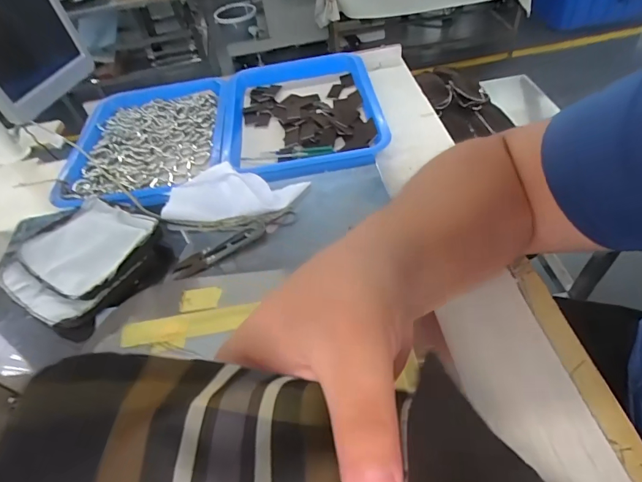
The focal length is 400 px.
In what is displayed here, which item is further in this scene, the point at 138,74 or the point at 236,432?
the point at 138,74

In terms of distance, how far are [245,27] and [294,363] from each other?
254.0 centimetres

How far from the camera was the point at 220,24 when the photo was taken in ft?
7.70

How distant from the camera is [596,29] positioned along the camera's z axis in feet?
6.71

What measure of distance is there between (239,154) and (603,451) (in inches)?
19.25

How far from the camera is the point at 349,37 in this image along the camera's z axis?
2.34m

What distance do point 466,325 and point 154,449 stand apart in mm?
281

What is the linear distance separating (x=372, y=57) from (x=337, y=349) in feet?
2.12

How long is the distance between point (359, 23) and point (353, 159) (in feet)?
6.56

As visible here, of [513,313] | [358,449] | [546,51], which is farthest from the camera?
[546,51]

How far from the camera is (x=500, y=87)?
1.03m

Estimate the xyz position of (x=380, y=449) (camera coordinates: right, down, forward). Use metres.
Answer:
(0.020, 0.071, 0.135)

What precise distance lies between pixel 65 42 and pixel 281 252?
417mm

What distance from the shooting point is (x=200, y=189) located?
1.545 ft

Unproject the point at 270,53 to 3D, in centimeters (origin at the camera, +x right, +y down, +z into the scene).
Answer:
(-30.2, -112.2, 238.3)

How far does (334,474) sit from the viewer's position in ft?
0.48

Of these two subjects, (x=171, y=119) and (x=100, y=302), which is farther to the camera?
(x=171, y=119)

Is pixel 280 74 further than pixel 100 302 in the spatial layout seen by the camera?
Yes

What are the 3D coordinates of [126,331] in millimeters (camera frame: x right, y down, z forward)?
(-181, 84, 371)

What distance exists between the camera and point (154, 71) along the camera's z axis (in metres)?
2.38

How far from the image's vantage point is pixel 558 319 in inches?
14.04

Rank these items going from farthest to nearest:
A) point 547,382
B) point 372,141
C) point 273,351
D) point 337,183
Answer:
point 372,141 → point 337,183 → point 547,382 → point 273,351

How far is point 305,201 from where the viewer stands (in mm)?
463
